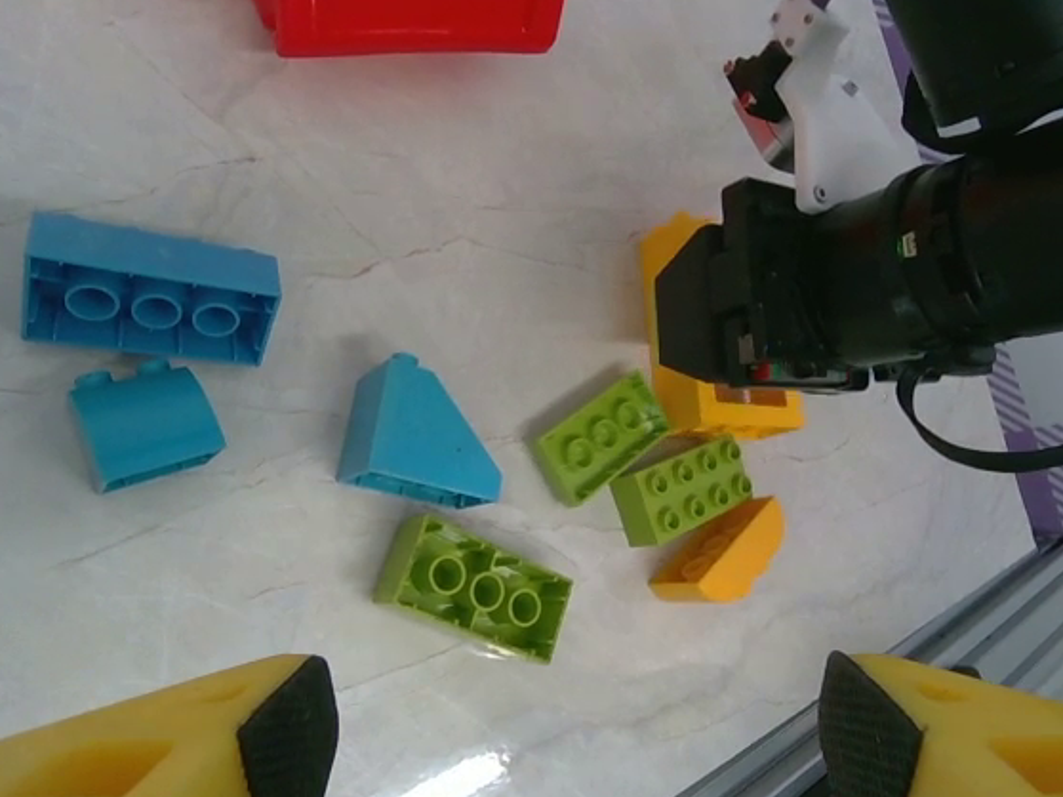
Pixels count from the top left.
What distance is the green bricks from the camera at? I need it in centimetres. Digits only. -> 26.7
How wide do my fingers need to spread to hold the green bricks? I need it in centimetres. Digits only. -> 3.1
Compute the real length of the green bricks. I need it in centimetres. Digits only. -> 6.7
